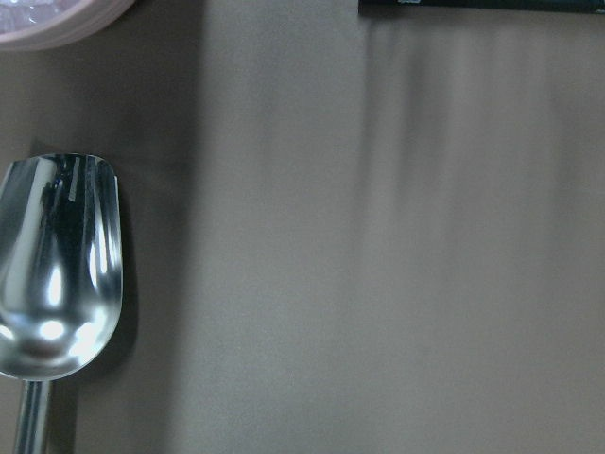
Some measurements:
What's the z-distance of the surface at (364, 68) from the camera in inches? Answer in JSON. Answer: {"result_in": 12.3}
How far away from the viewer does the surface at (314, 288) sit in inches? Answer in JSON. Answer: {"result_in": 12.8}
What's the camera depth reading for the surface at (246, 439) in inches? Answer in JSON. Answer: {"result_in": 13.0}
Depth reading at the surface at (18, 101) in inches? Answer in JSON. Answer: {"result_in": 11.8}
Guess how far the surface at (526, 201) is from the lens. (in inches) Answer in JSON. Answer: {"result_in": 12.9}
So how far is the surface at (124, 83) from the surface at (18, 101) in inches? Answer in JSON. Answer: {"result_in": 2.9}
